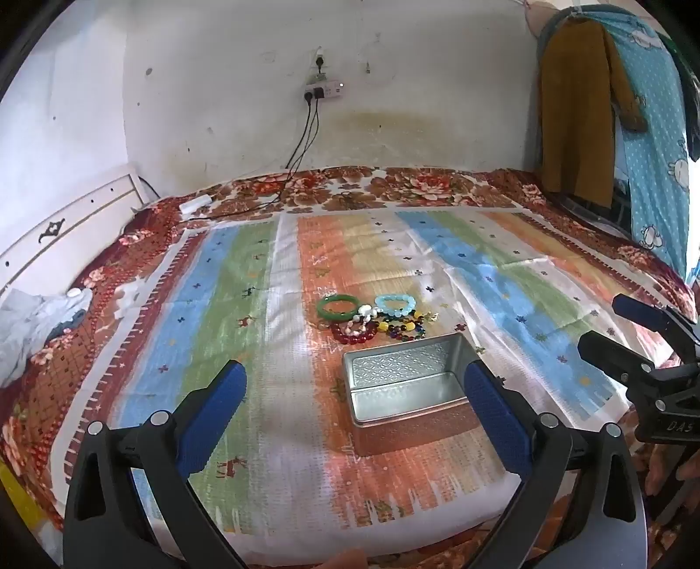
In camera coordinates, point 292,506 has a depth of 181 mm.
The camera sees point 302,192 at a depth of 982 mm.
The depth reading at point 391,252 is 603 mm.
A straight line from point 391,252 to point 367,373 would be 365 mm long.
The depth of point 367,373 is 292 mm.
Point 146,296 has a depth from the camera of 465 mm.
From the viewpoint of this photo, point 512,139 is 1088 mm away.
